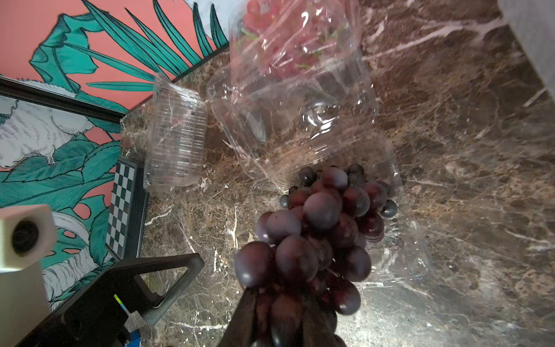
The surface at column 65, row 15 is more remote from the camera than the surface at column 436, row 200 by 13.6 centimeters.
The distance from the camera to the container at column 405, row 240 is 21.8 centimeters.
From where the picture was taken, the surface at column 252, row 14 is about 26.1 centimeters away.
Of the surface at column 286, row 123 and the surface at column 190, row 247, the one sitting further away is the surface at column 190, row 247.
As the crow flies, the container at column 405, row 240 to the surface at column 286, row 123 is 21.3 centimeters.
Seen from the camera, the surface at column 496, row 173 lies at a depth of 18.4 centimeters.
